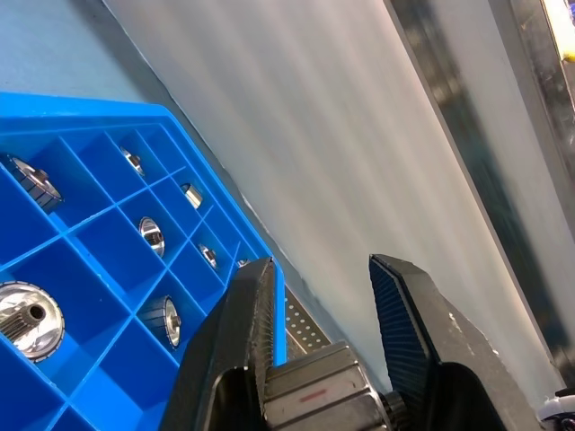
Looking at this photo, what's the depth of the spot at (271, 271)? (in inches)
4.0
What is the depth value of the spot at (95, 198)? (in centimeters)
22.6
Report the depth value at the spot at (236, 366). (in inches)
2.5
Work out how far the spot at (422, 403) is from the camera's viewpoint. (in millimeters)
64
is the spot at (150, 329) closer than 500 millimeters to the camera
Yes.
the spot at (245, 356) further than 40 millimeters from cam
Yes.
